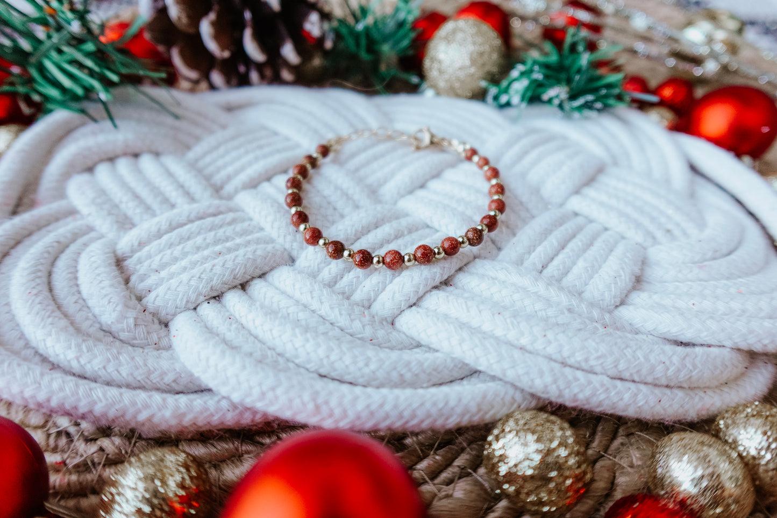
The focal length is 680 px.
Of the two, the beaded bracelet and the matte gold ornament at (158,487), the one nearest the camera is the matte gold ornament.
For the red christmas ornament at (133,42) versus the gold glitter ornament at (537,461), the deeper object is the red christmas ornament.
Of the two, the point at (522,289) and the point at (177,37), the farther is the point at (177,37).
